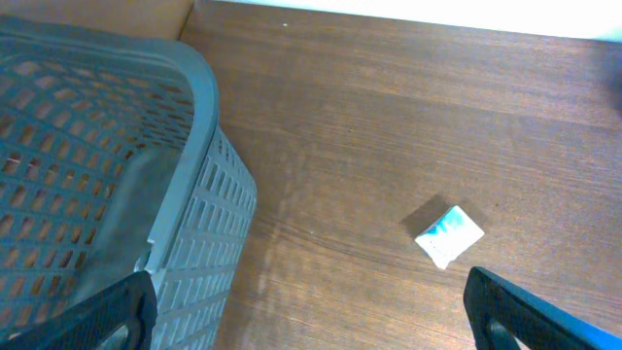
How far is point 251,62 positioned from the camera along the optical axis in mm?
583

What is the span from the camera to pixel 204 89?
9.38 inches

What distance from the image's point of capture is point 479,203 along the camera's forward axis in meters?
0.456

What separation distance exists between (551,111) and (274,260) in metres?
0.479

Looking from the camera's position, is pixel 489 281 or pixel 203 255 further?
pixel 203 255

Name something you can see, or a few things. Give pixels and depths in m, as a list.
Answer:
- grey slatted basket [97, 146]: 0.460 m
- packet [449, 233]: 0.421 m

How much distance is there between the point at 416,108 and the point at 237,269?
38.0cm

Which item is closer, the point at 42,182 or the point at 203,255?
the point at 203,255

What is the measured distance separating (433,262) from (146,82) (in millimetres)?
419

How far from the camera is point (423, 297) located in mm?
433

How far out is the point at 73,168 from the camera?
1.410 feet

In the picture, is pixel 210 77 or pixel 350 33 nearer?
pixel 210 77

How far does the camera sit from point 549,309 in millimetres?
68

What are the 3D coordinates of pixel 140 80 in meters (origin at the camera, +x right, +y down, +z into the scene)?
(-0.167, -0.093, 0.305)

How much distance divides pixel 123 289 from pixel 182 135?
0.413 meters

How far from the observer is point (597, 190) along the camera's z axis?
0.437 m

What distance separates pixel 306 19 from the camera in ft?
1.941

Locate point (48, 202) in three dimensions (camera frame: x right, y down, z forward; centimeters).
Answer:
(-34.1, 3.5, 40.3)
